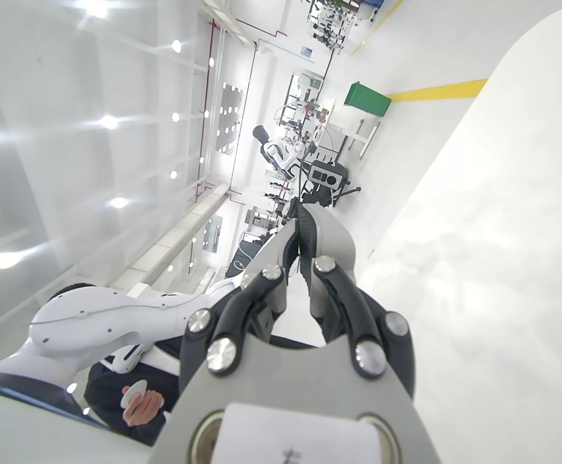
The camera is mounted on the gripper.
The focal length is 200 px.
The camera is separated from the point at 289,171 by 10 feet.
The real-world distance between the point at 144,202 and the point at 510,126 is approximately 20 feet.
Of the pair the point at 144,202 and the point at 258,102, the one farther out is the point at 258,102.
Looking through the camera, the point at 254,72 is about 21 feet away.
